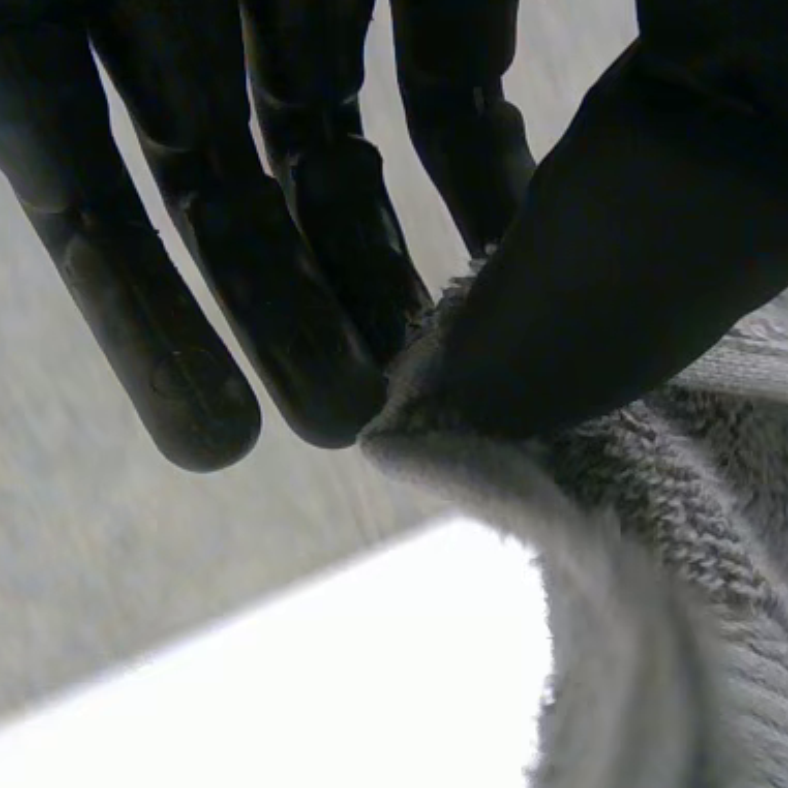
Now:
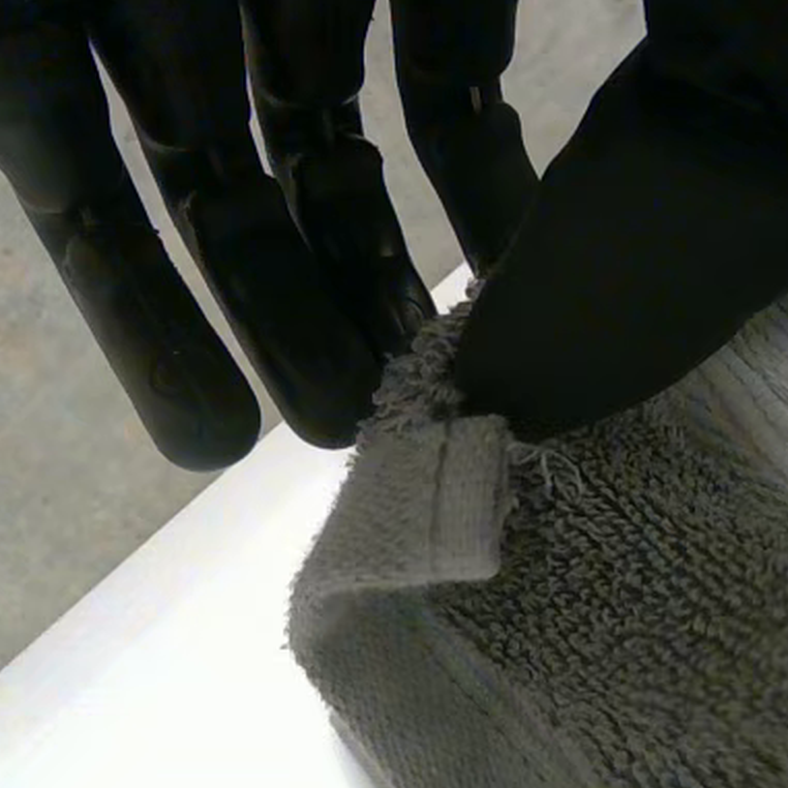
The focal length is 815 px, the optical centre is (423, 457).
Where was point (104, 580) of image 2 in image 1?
out of view
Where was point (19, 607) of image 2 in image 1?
out of view
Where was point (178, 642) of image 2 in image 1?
out of view
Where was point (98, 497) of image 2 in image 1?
out of view
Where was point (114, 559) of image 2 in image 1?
out of view
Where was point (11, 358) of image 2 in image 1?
out of view
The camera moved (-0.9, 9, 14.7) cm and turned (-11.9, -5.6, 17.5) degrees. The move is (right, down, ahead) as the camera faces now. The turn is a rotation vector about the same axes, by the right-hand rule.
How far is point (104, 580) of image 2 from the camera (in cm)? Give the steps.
Same point in image 1: out of view, so can't triangulate
Depth by eye ~ 57.3 cm
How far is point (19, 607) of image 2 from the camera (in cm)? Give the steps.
Same point in image 1: out of view, so can't triangulate
Depth by eye ~ 55.9 cm
